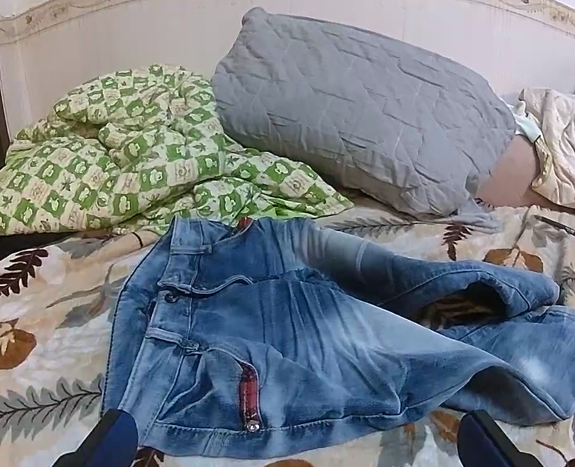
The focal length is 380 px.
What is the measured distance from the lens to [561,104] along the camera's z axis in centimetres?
70.8

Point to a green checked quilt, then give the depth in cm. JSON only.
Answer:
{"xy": [127, 148], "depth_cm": 59.7}

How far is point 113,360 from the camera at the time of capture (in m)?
0.31

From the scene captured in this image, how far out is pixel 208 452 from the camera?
0.807 ft

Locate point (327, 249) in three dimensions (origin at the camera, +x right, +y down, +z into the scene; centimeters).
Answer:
(4.7, 1.9, 44.9)

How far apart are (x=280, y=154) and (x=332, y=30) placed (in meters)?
0.31

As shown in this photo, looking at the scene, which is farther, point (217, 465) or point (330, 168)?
point (330, 168)

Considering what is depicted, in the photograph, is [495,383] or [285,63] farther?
[285,63]

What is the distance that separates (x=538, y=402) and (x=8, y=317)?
0.60 metres

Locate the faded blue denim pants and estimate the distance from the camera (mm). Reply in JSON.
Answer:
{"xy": [298, 337], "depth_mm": 342}

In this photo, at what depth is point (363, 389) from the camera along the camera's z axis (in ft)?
0.93

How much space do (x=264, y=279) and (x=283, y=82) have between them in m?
0.42

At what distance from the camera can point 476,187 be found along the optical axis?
2.143 ft

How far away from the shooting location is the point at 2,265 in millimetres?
452

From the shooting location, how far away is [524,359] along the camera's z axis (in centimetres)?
31.6

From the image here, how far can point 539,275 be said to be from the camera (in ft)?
1.26

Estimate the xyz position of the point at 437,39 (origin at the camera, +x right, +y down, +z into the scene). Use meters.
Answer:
(0.397, -0.552, 0.875)

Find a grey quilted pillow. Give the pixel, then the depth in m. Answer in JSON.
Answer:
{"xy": [359, 105], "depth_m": 0.637}

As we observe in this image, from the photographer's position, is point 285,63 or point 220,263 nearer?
point 220,263

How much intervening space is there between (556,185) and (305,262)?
0.65 m
